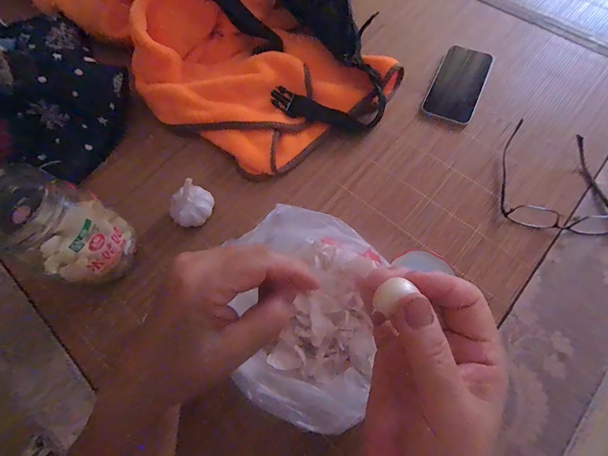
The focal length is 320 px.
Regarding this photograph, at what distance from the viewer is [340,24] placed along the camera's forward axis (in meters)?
0.478

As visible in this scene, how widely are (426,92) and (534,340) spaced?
367 mm

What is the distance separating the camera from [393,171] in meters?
0.441

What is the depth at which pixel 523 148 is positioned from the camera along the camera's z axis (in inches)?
17.31

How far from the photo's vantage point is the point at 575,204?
405mm

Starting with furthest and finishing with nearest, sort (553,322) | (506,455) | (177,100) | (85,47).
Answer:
(85,47)
(177,100)
(553,322)
(506,455)

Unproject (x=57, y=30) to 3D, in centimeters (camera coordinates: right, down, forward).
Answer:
(-43.9, -35.2, 56.2)

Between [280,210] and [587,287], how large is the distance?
14.44 inches

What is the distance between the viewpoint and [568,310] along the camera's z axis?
14.19 inches

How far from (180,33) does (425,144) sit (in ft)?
1.325

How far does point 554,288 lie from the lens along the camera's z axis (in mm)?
370

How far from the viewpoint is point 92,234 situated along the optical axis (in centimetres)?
31.5

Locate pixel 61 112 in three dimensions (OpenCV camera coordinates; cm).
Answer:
(-36.2, -17.3, 47.0)

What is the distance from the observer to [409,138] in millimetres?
461

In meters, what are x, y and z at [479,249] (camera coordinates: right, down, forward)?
(0.218, 0.026, 0.391)

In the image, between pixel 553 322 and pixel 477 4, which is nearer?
pixel 553 322

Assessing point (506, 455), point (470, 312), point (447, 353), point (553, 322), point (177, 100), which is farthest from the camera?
point (177, 100)

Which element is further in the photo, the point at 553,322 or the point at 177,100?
the point at 177,100

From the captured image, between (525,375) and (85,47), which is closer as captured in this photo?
(525,375)

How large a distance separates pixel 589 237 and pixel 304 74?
43.0cm

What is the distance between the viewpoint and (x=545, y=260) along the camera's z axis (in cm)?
38.2

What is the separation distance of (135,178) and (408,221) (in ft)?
1.294

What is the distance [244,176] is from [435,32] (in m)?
0.416
